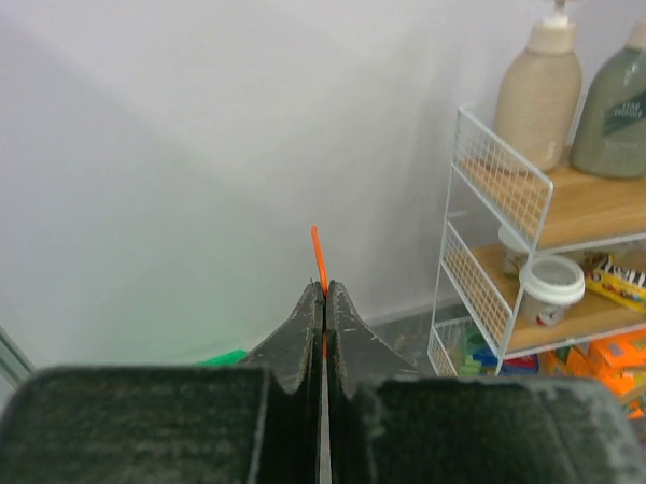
- the point at <557, 65> depth (cm): 43.5
- farther-by the point at <159, 314> vs the point at <424, 65> (cm): 14.7
- the point at <167, 87> depth (from camera) (cm): 53.8
- the point at <539, 140> distance from lens (cm): 47.4
- depth of the point at <567, 23> (cm): 42.7
